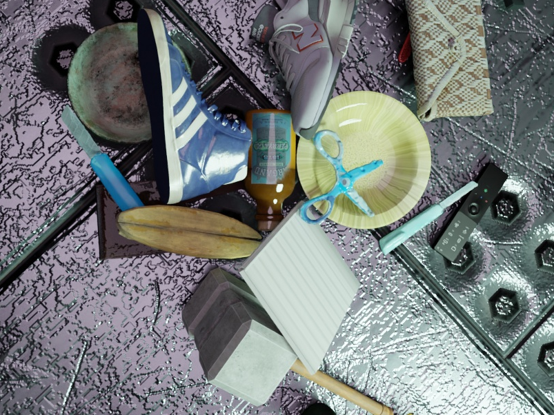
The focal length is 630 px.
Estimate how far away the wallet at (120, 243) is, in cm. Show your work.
Edge pixels: (131, 182), (131, 257)
Actual size across the view ≈ 9.9 cm
Size in the image = 257 − 182 = 75 px
Distance = focal length × actual size ÷ size in the image = 630 × 9.9 ÷ 75 = 83.2 cm
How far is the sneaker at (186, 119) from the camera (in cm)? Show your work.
Edge pixels: (151, 9), (177, 203)
Actual size across the view ≈ 24.0 cm
Size in the image = √((177 − 151)² + (203 − 9)²) = 196 px
Distance = focal length × actual size ÷ size in the image = 630 × 24.0 ÷ 196 = 77.1 cm
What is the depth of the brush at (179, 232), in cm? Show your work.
Edge pixels: (116, 219), (260, 243)
Actual size across the view ≈ 18.5 cm
Size in the image = √((260 − 116)² + (243 − 219)²) = 146 px
Distance = focal length × actual size ÷ size in the image = 630 × 18.5 ÷ 146 = 79.8 cm
